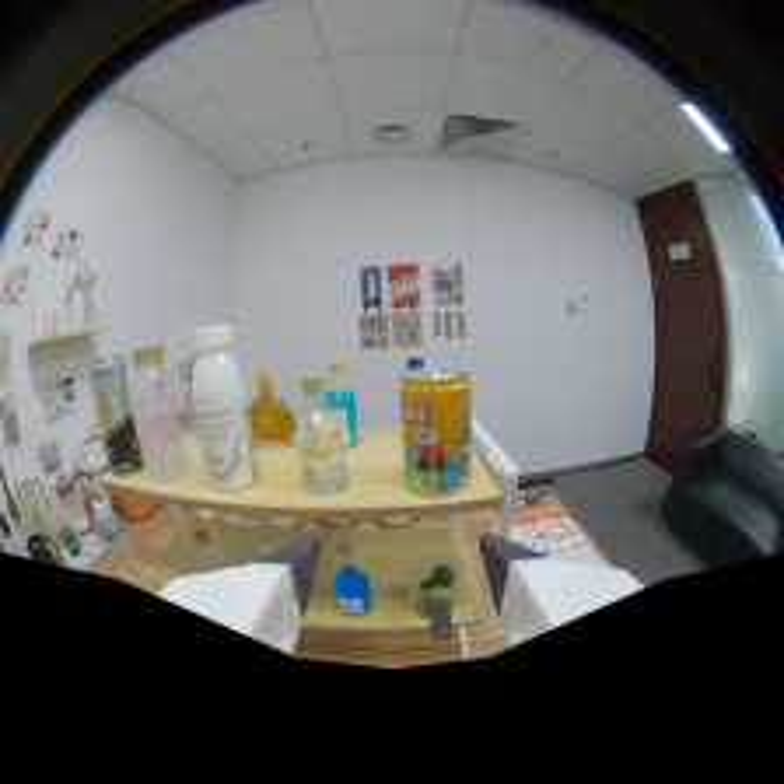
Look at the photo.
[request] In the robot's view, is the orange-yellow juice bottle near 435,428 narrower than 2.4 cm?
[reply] no
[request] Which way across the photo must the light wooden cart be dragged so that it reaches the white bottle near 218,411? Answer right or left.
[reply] left
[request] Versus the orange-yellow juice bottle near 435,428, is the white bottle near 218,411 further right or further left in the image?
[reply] left
